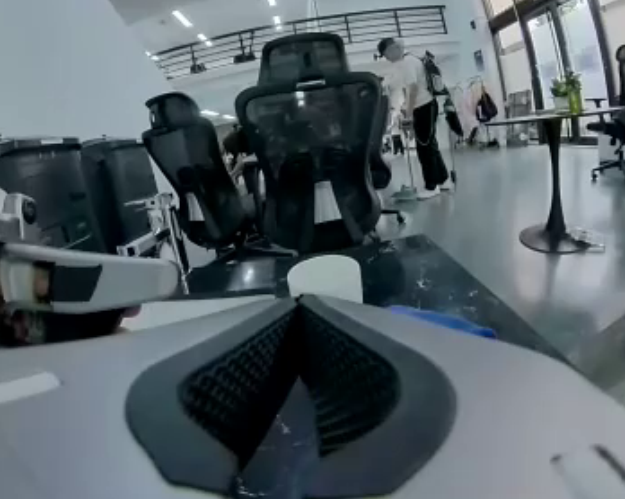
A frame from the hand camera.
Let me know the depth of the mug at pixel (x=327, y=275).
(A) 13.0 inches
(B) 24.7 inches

(A) 13.0 inches

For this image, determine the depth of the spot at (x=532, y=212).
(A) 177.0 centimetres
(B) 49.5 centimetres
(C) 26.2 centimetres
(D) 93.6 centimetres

(A) 177.0 centimetres

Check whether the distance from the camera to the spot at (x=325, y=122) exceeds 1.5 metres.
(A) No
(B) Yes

(A) No

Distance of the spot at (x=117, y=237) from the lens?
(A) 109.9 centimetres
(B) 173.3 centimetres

(B) 173.3 centimetres

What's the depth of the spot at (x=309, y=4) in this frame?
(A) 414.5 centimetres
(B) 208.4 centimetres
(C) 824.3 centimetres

(A) 414.5 centimetres

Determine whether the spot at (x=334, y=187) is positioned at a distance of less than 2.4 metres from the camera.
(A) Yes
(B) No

(A) Yes

